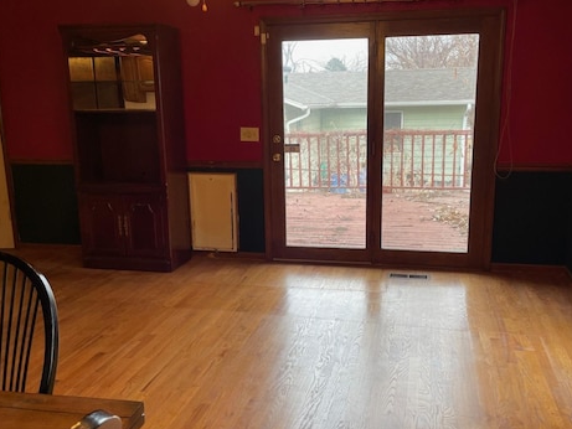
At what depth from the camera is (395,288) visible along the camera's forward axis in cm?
419

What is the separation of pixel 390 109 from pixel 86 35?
248cm

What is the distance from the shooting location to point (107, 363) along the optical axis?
119 inches

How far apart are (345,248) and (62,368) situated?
2.57m

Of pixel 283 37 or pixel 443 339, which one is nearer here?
pixel 443 339

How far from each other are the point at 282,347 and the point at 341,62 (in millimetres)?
2445

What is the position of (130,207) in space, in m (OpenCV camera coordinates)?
(-1.28, -0.05, 4.71)

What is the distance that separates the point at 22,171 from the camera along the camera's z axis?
17.8 feet

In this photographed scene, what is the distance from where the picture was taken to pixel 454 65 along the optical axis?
4329mm

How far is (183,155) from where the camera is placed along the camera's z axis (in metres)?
4.96

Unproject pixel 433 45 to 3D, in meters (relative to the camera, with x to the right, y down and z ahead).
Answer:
(1.13, -1.29, 4.34)

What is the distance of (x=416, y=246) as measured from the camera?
470 cm

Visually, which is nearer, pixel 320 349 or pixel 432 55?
pixel 320 349

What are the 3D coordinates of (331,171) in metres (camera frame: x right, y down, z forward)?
(0.39, -0.36, 4.75)

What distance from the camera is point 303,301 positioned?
395 centimetres

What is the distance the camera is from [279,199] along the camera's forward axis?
491 centimetres

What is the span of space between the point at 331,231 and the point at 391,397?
238 centimetres

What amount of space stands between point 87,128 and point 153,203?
91 centimetres

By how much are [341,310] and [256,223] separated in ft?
4.92

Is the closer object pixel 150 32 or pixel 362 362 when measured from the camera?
pixel 362 362

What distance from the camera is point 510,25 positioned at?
4205 millimetres

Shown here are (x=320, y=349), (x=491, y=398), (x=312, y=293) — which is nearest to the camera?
(x=491, y=398)

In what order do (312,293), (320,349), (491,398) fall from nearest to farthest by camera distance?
(491,398), (320,349), (312,293)
